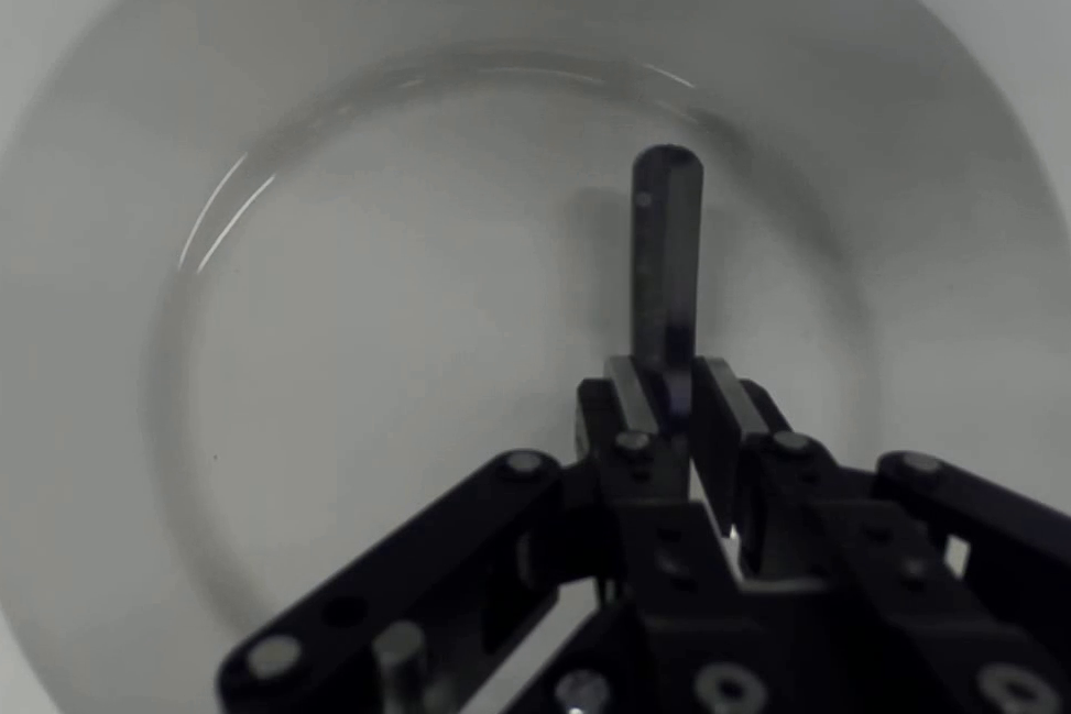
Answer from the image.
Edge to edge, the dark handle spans fourteen millimetres.
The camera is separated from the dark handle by one hundred sixty-six millimetres.
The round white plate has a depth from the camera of one hundred eighty-one millimetres.
